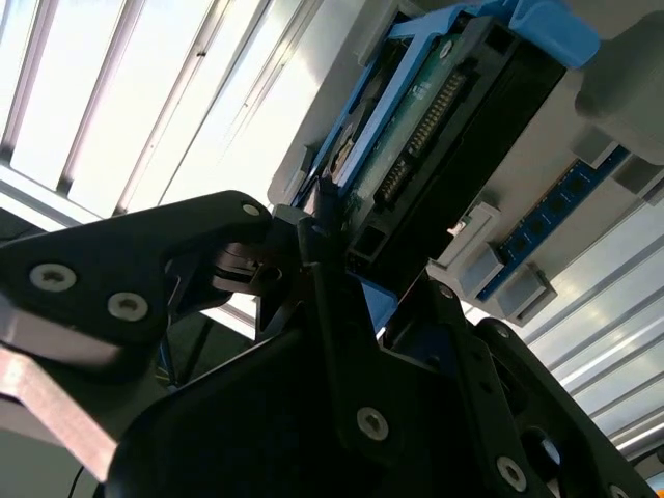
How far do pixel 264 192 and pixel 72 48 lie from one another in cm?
13.9

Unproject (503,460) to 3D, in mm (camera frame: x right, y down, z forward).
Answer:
(30, 38, 72)

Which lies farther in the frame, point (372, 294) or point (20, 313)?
point (372, 294)

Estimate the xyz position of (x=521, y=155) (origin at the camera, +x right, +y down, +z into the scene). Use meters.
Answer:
(0.116, -0.055, 0.249)

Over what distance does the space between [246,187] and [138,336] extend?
22.0 cm

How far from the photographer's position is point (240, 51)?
0.770 ft

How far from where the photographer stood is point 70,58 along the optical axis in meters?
0.240

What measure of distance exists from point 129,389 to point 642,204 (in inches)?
12.56

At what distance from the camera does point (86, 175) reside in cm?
27.9

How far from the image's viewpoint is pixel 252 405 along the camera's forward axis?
0.069 m

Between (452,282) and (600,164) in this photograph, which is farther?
(452,282)

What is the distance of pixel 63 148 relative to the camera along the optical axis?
10.61 inches

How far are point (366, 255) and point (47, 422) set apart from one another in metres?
0.082

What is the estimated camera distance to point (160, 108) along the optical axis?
25.4 centimetres

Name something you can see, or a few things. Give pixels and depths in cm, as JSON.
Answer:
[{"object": "disk", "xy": [436, 115], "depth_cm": 10.8}]

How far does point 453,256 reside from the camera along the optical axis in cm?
28.0

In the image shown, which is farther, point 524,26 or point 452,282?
point 452,282

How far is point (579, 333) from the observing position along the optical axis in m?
0.330
